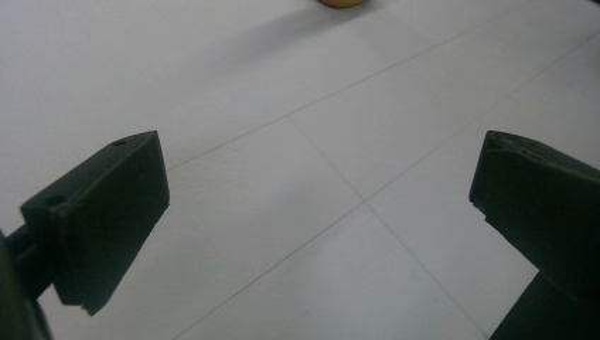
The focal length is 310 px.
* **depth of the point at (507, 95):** 31.1 centimeters
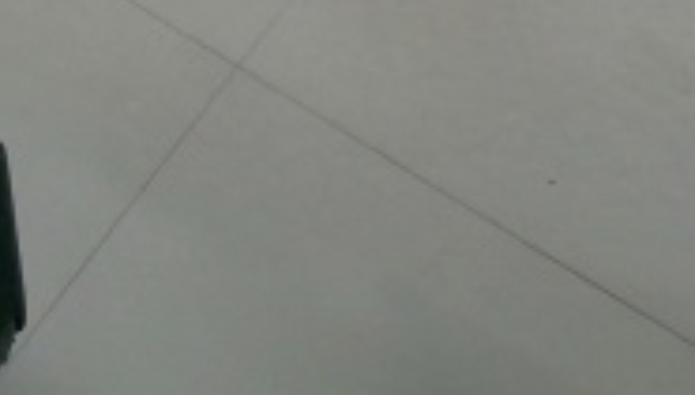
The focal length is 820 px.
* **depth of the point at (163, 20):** 19.4 centimeters
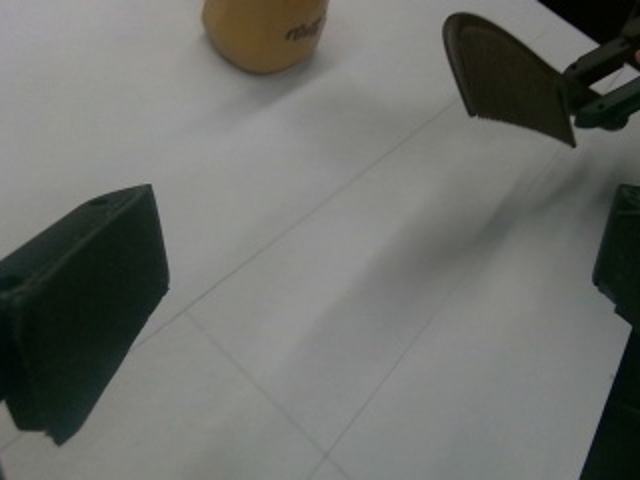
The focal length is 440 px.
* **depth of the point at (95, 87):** 26.6 centimeters
